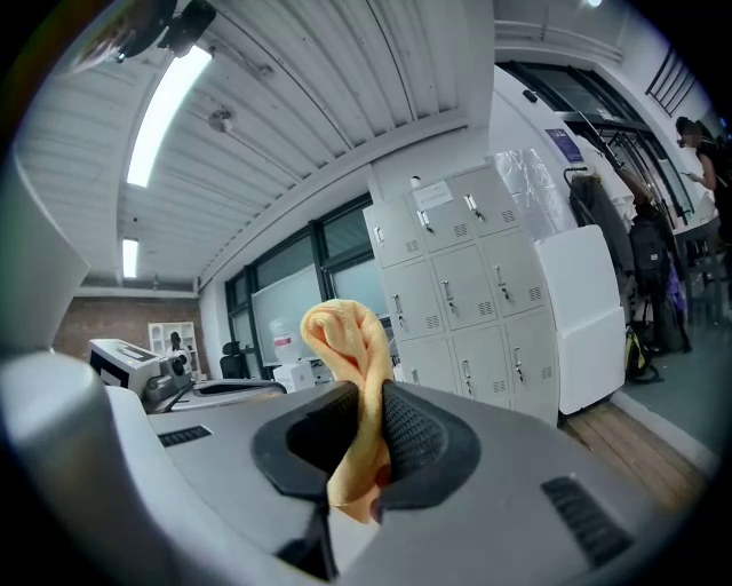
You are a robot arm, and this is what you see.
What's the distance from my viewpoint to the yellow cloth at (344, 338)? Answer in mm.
104
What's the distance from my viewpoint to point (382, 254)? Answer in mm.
1064
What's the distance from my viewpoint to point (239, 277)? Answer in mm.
3066
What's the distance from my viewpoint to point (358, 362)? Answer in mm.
103
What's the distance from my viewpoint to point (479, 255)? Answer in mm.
839
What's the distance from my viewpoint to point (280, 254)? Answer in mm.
2636
